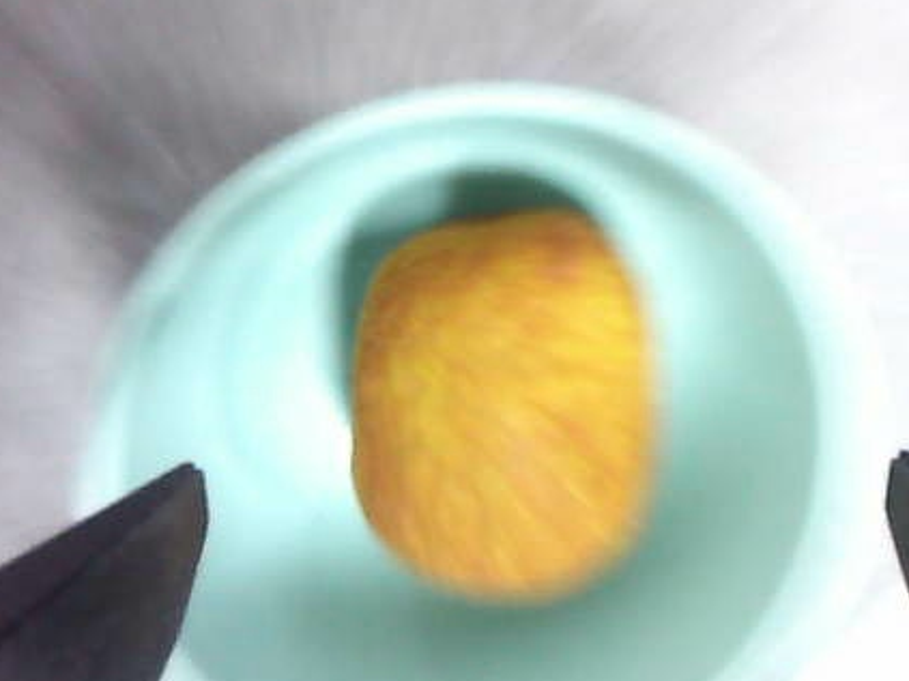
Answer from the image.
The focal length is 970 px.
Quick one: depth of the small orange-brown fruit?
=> 16.9 cm
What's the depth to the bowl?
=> 18.4 cm
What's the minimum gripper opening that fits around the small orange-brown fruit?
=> 5.5 cm
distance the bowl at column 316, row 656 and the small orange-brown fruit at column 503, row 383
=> 6.6 cm
